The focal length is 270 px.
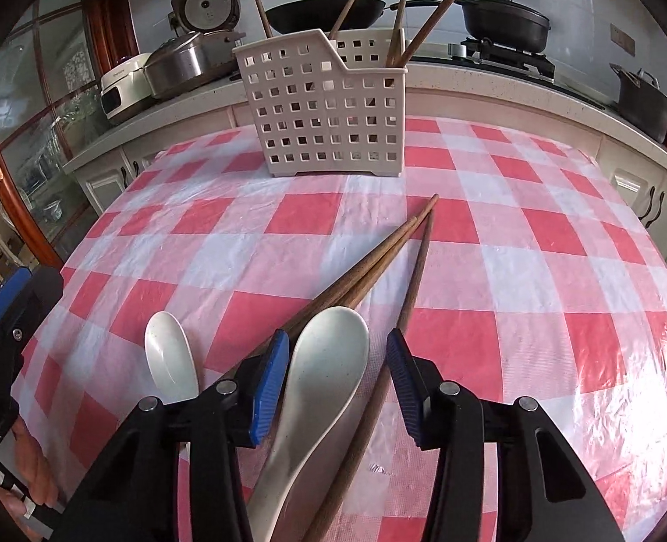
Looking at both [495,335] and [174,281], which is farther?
[174,281]

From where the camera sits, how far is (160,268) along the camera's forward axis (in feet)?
0.673

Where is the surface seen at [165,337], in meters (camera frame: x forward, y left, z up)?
(0.132, 0.098, -0.038)

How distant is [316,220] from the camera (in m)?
0.217

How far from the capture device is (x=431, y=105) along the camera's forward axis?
14.03 inches

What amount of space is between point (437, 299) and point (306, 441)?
0.354 feet

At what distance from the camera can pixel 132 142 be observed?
1.591 ft

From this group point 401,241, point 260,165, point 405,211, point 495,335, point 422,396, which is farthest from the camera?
point 260,165

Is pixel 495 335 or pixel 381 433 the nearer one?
pixel 381 433

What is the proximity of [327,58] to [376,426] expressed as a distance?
25.3 centimetres

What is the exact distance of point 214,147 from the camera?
1.290ft

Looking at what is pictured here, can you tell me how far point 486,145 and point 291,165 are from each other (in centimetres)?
25.8

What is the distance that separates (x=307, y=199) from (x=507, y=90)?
365mm

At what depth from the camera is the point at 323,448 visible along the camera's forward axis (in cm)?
10.7

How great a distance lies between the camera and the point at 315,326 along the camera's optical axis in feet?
0.435

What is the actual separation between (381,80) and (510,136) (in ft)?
0.938

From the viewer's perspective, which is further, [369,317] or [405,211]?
[405,211]

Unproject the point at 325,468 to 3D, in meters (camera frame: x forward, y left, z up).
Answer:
(0.100, 0.004, -0.090)

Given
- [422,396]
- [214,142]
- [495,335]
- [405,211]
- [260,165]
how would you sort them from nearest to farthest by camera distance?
[422,396] < [495,335] < [405,211] < [260,165] < [214,142]

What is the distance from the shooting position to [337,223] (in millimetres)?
211

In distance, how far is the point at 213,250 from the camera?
8.27 inches

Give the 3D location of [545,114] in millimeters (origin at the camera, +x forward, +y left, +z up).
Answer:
(294, -359, 267)

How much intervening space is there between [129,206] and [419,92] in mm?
478
